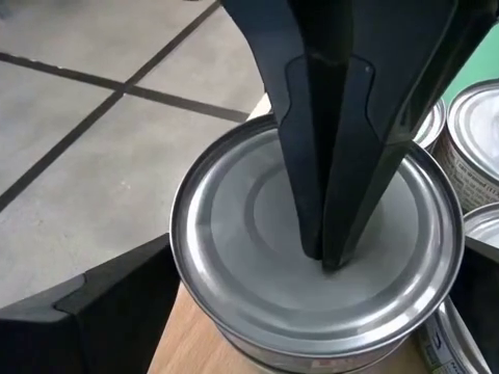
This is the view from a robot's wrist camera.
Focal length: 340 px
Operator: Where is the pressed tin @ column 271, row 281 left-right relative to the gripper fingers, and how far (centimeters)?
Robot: left by 1.3
